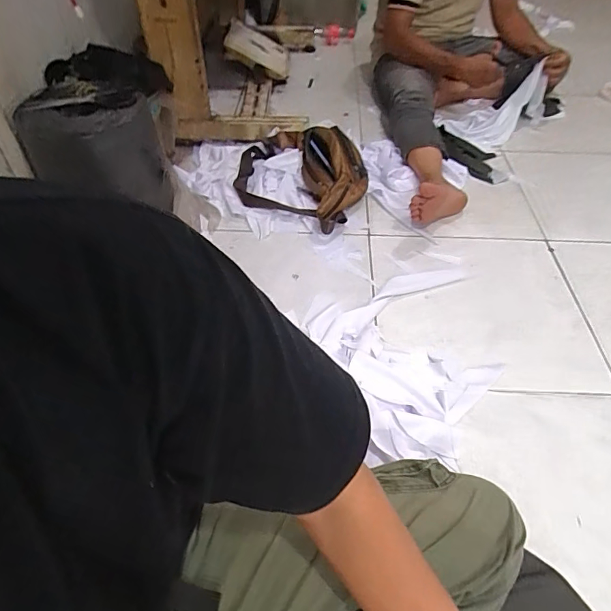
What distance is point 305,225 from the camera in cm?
101.1

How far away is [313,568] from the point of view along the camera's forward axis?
1.423ft

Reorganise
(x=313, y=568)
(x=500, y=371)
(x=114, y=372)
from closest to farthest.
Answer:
1. (x=114, y=372)
2. (x=313, y=568)
3. (x=500, y=371)

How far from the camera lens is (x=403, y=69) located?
4.262ft

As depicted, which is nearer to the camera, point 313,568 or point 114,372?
point 114,372

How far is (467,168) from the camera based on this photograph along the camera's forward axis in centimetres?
113.1

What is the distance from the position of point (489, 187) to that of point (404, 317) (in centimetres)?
49.2

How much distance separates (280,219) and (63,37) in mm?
645

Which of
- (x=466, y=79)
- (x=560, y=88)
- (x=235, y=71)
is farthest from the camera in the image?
(x=235, y=71)

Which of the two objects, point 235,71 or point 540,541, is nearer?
point 540,541

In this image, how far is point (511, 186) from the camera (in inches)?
42.42

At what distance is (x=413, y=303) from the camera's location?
84.3 cm

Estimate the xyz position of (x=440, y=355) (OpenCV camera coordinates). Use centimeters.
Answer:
(23.4, 8.7, 75.8)

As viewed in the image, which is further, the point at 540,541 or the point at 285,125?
the point at 285,125

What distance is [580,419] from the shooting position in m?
0.67

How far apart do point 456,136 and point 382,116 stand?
0.800 feet

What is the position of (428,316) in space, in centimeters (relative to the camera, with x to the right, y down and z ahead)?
(23.1, 2.1, 81.9)

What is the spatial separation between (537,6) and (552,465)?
1.90m

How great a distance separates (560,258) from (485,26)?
35.31 inches

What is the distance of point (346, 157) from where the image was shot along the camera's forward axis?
1.04 metres

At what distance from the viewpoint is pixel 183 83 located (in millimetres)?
1127

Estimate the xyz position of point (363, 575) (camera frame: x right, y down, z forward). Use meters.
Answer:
(0.049, 0.229, 0.369)

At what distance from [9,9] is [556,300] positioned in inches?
46.82
